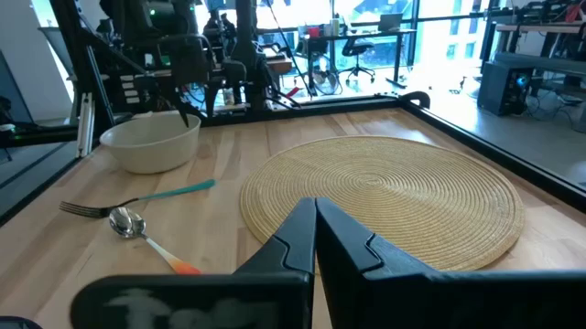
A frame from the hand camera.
A puck slides from the spoon at (126, 222) horizontally toward the left border of the image. Will it go over the image's central vertical line?
=> no
With the camera held level facing south, which way from centre lies the spoon at (126, 222), east or west?
=> east
